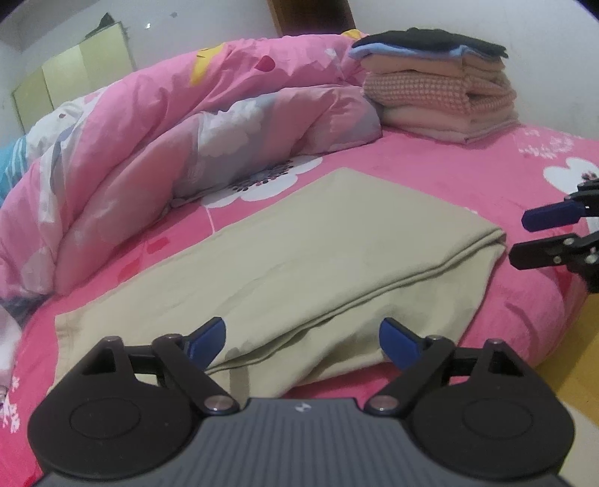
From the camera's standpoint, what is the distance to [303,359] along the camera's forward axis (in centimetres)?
15.1

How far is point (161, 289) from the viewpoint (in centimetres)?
25.8

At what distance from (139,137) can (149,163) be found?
5.5 centimetres

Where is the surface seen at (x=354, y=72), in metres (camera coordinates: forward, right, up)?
(0.613, 0.141, 0.483)

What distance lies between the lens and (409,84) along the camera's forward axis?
0.45 metres

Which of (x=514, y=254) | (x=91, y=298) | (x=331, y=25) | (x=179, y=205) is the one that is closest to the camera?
(x=514, y=254)

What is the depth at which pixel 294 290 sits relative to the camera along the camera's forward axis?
0.20m

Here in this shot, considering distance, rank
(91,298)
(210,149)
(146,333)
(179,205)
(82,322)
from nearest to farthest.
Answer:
(146,333)
(82,322)
(91,298)
(210,149)
(179,205)

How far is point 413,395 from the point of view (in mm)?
61

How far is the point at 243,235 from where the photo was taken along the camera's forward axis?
30.2cm

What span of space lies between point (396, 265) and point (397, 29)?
6.125 feet

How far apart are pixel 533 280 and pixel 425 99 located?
42.4 centimetres

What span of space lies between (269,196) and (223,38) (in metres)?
2.40

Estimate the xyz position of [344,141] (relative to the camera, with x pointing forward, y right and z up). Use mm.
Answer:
(514, 86, 227)

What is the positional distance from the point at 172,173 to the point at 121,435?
1.580 ft

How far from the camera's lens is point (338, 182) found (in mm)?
351

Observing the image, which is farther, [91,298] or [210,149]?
[210,149]

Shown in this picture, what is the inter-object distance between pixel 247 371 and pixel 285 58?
591mm

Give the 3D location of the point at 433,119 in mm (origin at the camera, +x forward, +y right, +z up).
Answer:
(462, 262, 271)

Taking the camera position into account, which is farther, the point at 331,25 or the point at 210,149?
the point at 331,25

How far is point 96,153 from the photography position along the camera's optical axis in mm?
343

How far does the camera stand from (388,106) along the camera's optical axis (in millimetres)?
568
